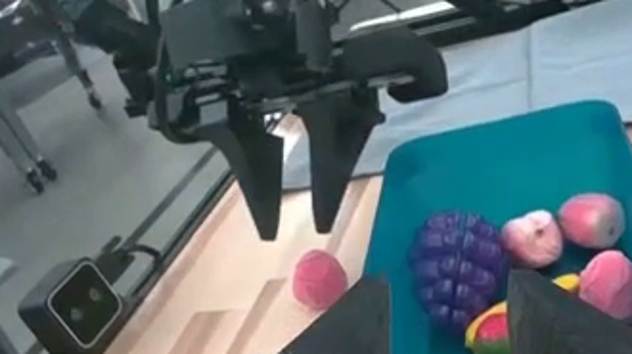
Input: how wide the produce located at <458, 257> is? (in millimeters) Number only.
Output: 49
